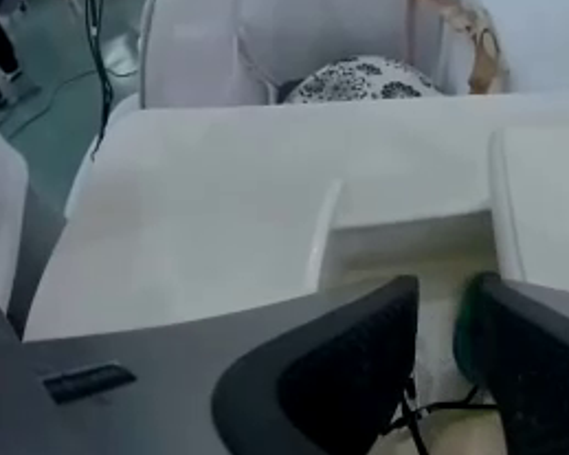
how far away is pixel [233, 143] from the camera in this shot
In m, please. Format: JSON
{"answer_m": 0.268}
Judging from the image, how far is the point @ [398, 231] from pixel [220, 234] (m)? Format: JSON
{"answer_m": 0.129}
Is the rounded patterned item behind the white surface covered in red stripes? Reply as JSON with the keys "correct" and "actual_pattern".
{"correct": false, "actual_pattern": "black floral shapes on white"}
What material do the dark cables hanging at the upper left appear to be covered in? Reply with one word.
Plastic
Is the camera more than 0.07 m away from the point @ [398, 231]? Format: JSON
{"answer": true}
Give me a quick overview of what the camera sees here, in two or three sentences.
The camera looks past the dark jaws of a gripper onto a smooth, pale surface with a recessed opening in it. Beyond the surface's far edge is a rounded object with a decorative pattern, next to pale panels. Dark cables hang at the upper left, over a greenish floor.
